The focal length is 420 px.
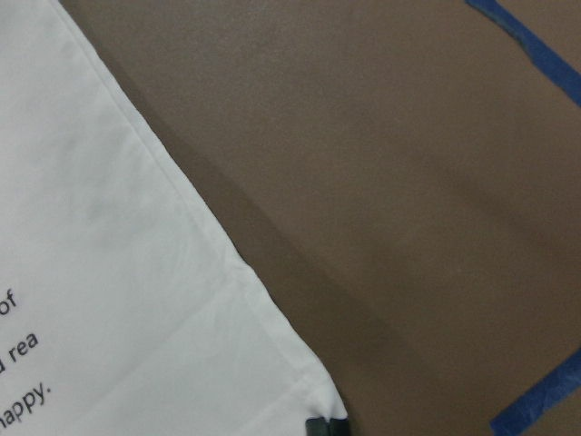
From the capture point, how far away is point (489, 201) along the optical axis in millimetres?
177

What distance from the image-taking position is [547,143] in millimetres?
176

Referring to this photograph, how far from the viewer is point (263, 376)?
0.592 feet

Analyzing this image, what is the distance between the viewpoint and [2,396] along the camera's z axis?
0.661 feet

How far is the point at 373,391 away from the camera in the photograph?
0.174 metres

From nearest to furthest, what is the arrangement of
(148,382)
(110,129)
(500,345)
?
(500,345) < (148,382) < (110,129)

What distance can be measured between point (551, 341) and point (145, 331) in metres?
0.172

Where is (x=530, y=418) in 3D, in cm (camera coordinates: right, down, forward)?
(9.3, 7.8, 16.2)

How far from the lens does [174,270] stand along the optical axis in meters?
0.195

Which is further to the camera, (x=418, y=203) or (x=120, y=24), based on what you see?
(x=120, y=24)

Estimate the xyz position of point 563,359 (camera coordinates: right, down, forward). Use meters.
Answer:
(0.106, 0.056, 0.163)

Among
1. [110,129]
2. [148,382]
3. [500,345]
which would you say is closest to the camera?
[500,345]

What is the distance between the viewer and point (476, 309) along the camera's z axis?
0.172m

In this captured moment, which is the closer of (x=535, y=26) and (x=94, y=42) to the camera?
(x=535, y=26)

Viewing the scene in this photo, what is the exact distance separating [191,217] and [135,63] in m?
0.089

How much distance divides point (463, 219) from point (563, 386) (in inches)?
2.92

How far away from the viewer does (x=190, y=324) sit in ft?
0.623

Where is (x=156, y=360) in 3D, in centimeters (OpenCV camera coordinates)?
(-6.1, 6.5, 19.1)

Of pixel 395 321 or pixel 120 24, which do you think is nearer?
pixel 395 321

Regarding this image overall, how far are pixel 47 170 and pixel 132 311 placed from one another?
0.286 ft

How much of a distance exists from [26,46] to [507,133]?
0.249m

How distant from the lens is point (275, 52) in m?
0.204

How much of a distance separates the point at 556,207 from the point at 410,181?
0.194 feet
